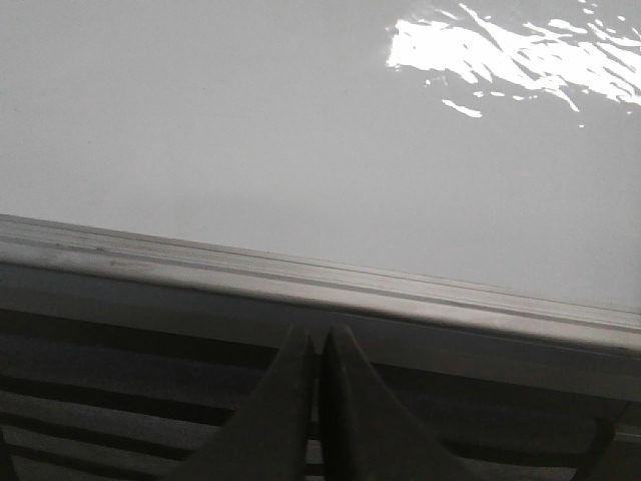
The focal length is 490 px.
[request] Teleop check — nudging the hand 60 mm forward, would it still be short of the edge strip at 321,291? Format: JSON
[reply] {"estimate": true}
